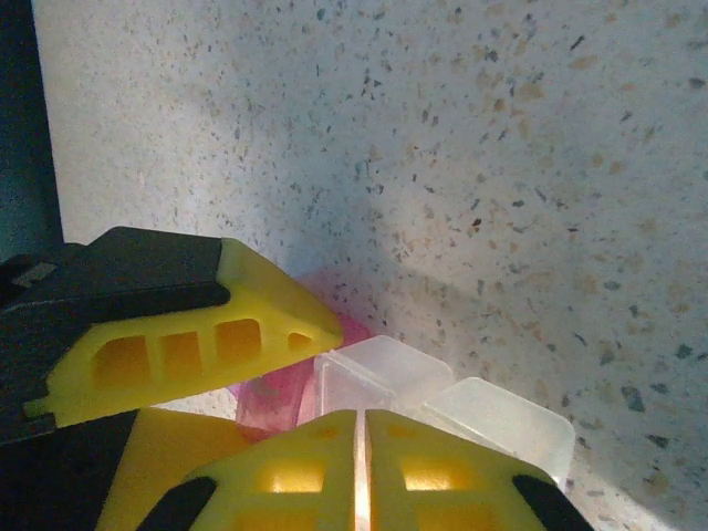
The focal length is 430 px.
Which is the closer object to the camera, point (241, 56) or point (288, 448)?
point (288, 448)

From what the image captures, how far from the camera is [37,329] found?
73 millimetres

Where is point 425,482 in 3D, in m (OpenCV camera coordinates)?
(0.012, 0.036, 0.073)

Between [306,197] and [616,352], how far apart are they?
9.8cm

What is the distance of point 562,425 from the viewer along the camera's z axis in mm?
87

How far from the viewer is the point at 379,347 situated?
0.367 feet

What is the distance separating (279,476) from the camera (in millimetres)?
72

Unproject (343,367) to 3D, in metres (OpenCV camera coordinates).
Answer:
(-0.003, 0.023, 0.103)

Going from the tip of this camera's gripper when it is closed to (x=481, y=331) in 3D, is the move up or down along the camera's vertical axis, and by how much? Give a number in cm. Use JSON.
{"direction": "up", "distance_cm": 2.0}

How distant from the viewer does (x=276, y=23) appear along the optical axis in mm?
139

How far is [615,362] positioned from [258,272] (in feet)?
0.25

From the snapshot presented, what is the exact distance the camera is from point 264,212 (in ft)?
0.54

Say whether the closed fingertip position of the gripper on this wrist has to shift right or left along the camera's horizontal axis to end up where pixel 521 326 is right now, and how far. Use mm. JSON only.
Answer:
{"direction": "right", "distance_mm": 34}

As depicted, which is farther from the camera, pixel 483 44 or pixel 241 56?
pixel 241 56

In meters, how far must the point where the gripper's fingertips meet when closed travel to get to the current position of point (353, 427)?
0.01

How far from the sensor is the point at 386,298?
0.12 metres

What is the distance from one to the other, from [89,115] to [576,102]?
389 millimetres

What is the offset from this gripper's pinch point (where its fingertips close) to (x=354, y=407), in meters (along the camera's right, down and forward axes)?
(-0.002, -0.002, 0.010)

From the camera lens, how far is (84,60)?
1.082 feet

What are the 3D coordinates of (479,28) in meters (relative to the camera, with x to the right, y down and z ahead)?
(0.025, -0.049, 0.087)

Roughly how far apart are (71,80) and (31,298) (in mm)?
402

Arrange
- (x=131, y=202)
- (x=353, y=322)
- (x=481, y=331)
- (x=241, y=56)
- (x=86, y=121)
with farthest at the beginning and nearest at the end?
(x=86, y=121) → (x=131, y=202) → (x=241, y=56) → (x=353, y=322) → (x=481, y=331)

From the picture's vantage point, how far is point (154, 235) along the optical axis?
107mm

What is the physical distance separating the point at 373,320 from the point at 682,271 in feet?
0.25

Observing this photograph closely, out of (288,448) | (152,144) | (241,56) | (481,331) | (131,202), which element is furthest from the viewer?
(131,202)
